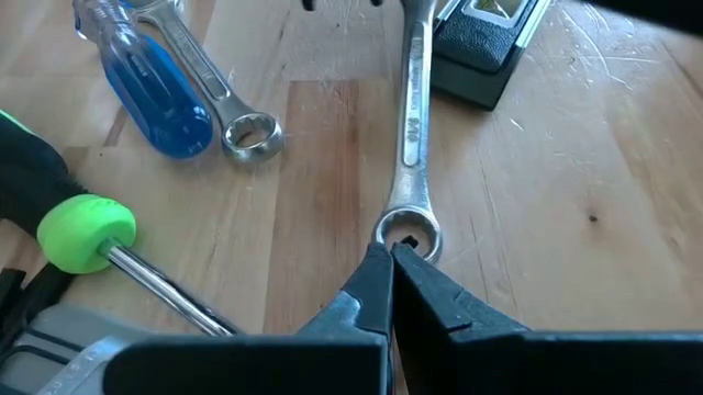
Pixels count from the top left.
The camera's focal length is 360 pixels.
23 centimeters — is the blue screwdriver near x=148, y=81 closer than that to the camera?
yep

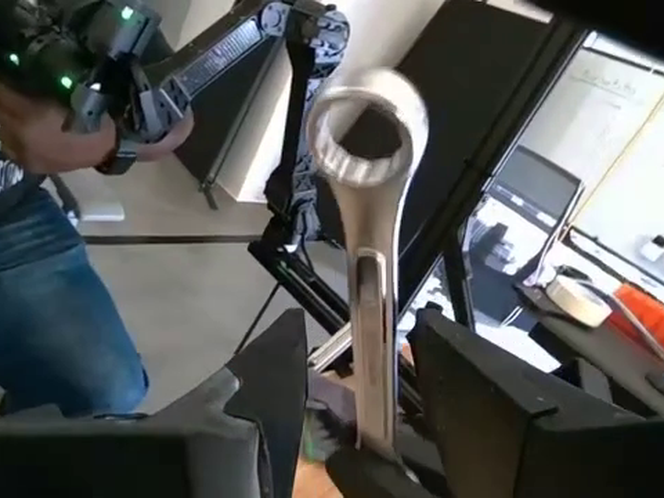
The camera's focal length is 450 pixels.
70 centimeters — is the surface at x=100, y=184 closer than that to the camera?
nope

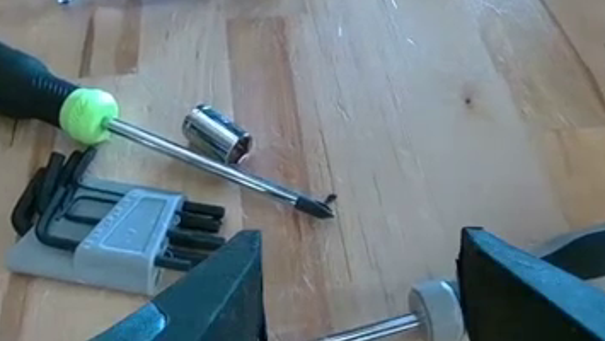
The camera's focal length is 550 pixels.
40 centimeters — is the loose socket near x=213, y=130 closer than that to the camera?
yep

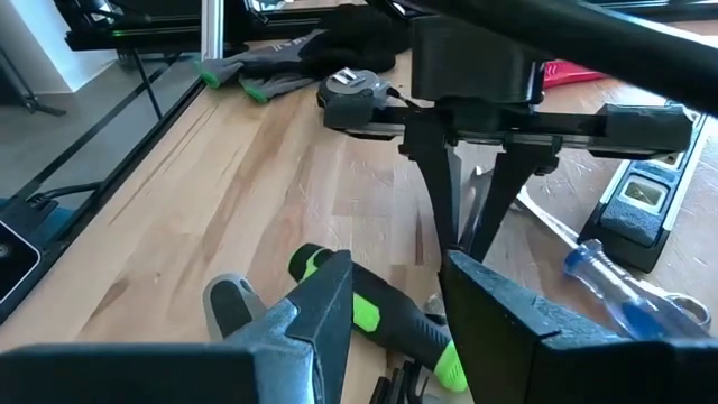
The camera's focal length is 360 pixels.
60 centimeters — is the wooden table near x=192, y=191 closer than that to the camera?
yep

